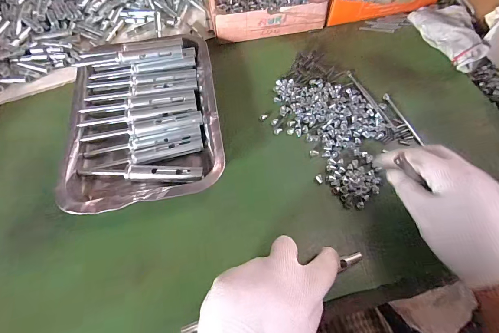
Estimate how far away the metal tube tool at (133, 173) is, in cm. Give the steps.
Edge pixels: (78, 170), (203, 174)
Real size parallel to the image plane ≈ 14.2 cm
Size in pixels = √((203 - 78)² + (174 - 170)²) = 125 px
Focal length ≈ 290 px
Distance = focal length · real size / size in pixels = 290 · 14.2 / 125 = 32.9 cm
